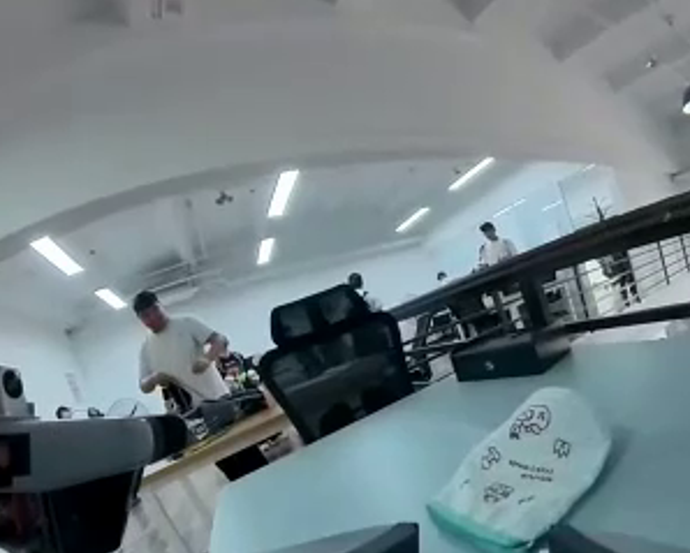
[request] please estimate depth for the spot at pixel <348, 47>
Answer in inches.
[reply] 114.5in
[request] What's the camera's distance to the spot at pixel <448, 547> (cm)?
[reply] 23.5cm
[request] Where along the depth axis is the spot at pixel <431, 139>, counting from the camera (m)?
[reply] 2.907m
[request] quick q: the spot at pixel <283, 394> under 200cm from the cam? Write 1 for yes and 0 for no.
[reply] 1
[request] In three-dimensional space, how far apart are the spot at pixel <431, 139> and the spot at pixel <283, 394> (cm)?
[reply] 245.7cm
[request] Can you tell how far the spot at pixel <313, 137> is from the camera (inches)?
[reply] 101.8in
